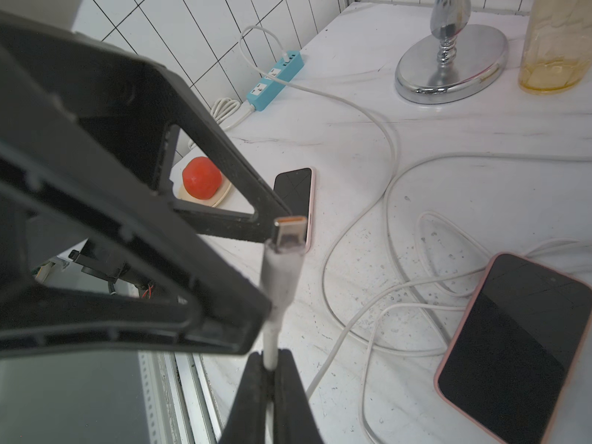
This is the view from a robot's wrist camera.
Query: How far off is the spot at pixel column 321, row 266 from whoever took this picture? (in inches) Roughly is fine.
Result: 14
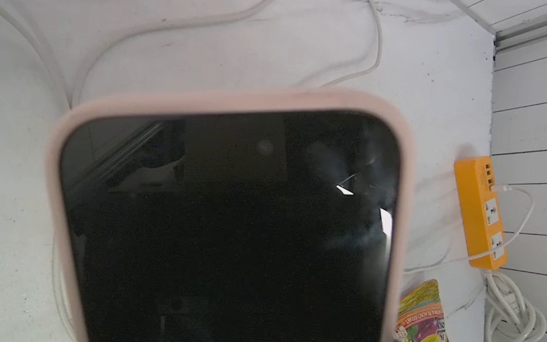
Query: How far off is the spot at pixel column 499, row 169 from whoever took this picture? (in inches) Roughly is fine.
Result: 27
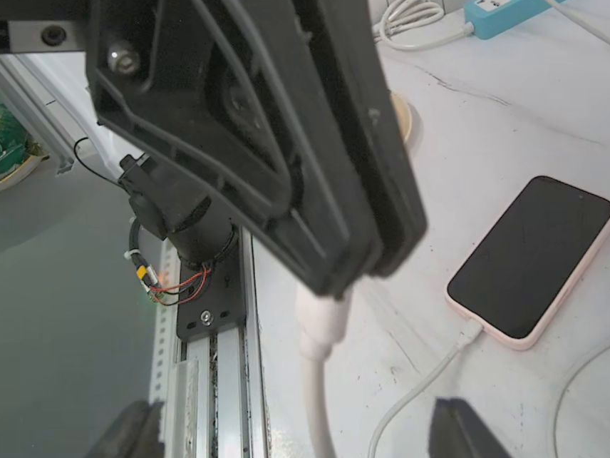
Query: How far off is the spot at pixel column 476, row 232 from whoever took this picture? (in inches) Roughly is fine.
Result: 18
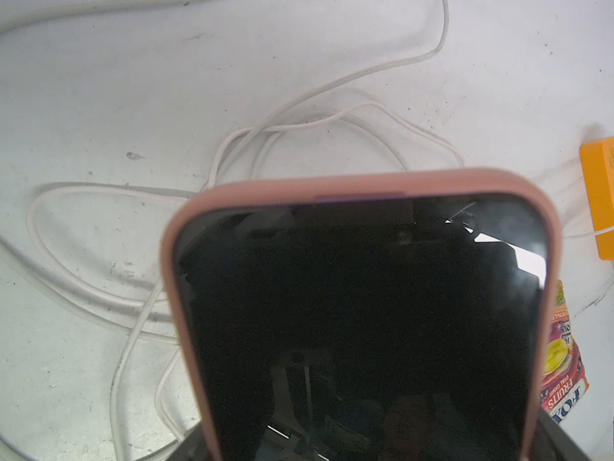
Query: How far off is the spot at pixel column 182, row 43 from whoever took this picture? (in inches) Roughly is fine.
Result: 10
